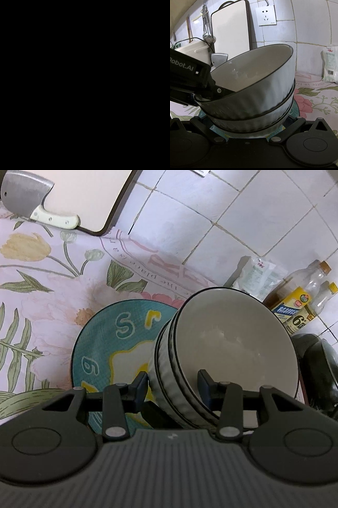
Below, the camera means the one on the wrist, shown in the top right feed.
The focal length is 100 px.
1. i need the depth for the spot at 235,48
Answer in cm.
roughly 45.9 centimetres
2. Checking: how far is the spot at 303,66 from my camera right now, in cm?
roughly 37.6 centimetres
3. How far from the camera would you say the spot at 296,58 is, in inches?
roughly 14.9 inches
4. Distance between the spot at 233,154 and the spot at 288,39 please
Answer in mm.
roughly 416 millimetres
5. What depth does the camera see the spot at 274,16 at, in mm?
roughly 323 millimetres
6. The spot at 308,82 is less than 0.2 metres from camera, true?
no
